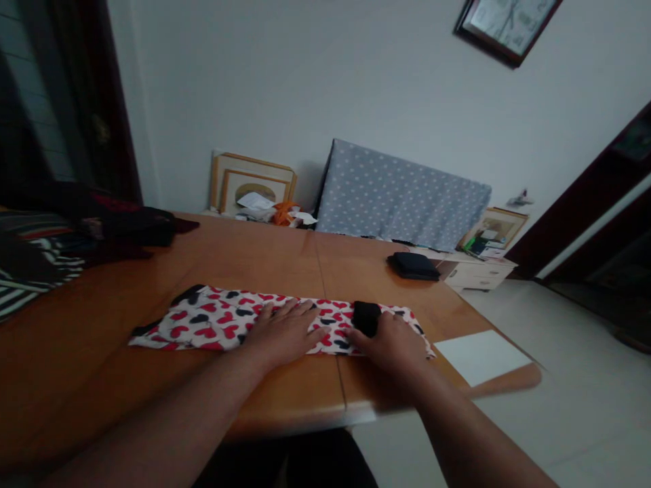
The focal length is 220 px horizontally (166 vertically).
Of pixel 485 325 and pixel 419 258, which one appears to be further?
pixel 419 258

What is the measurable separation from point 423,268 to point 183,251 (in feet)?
2.320

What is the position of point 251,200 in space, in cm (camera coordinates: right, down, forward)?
(-46.6, -37.5, 150.4)

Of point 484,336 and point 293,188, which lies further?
point 293,188

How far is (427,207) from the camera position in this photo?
152.8 centimetres

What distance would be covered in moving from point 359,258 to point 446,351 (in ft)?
1.475

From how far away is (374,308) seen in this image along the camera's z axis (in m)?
0.461

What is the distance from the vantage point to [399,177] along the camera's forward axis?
139.1 centimetres

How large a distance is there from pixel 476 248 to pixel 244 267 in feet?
7.226

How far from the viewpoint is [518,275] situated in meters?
2.639

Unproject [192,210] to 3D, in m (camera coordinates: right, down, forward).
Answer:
(-0.864, -0.290, 1.590)

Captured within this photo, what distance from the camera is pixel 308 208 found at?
1.552 metres

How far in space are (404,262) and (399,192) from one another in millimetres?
945

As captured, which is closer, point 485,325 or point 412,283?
point 485,325

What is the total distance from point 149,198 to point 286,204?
777 mm

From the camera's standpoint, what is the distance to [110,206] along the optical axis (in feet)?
1.873

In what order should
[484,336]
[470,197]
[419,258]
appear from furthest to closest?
[470,197], [419,258], [484,336]

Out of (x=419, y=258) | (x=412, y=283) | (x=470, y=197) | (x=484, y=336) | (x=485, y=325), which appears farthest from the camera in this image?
(x=470, y=197)

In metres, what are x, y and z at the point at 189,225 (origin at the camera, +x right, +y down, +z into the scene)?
(-0.438, -0.078, 0.784)

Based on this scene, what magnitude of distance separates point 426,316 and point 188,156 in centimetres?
194.3

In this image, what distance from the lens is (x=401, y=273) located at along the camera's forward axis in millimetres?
692

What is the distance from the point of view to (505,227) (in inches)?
83.34

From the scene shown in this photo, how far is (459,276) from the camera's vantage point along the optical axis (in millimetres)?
1840
